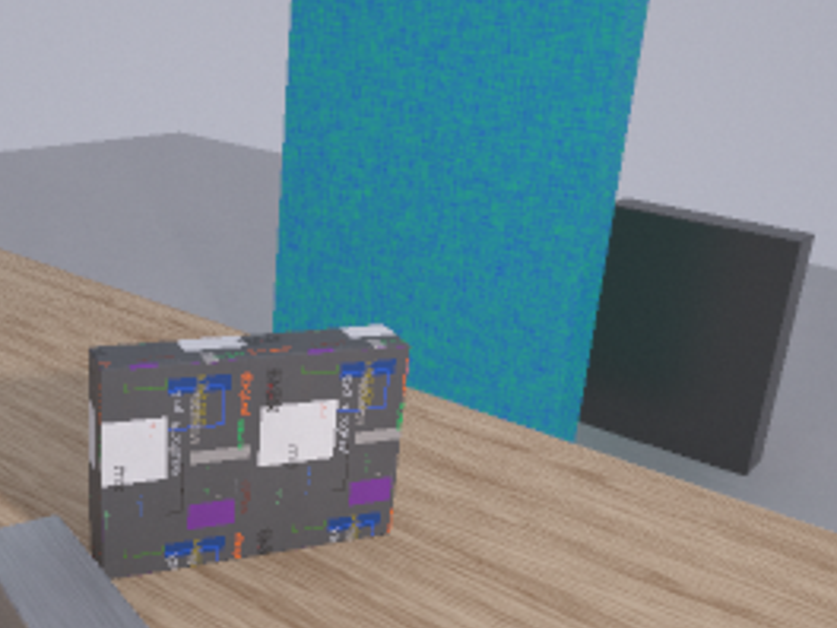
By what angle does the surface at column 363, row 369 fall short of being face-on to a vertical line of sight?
90°
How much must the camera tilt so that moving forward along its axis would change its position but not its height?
18°
